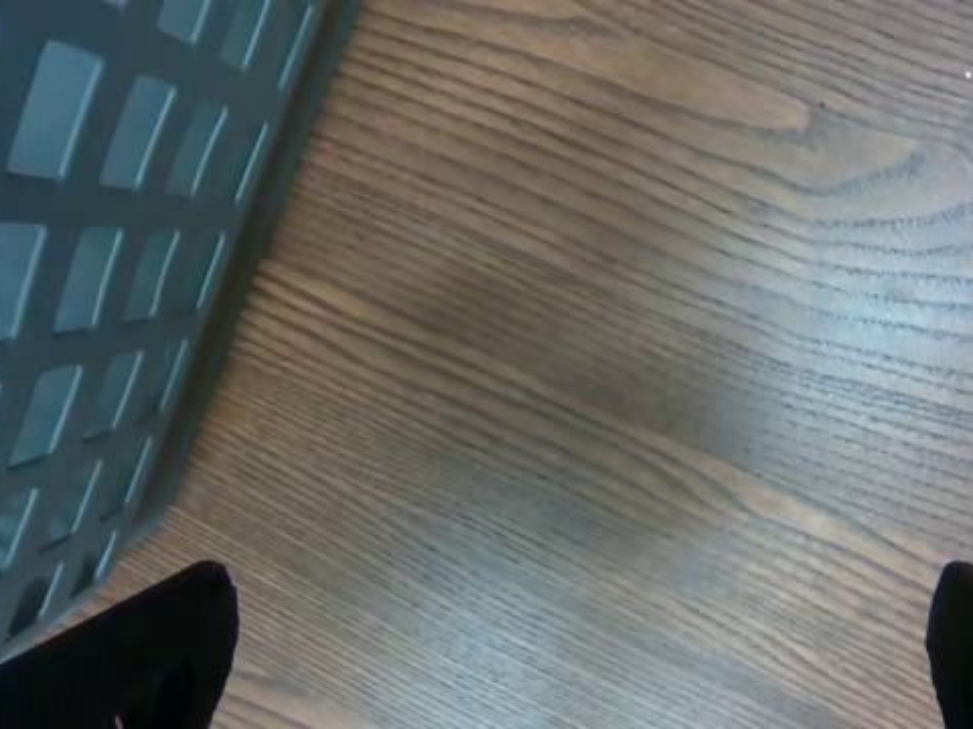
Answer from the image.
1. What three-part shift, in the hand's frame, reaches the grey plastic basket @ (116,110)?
3.9in left, then 2.4in up, then 3.2in forward.
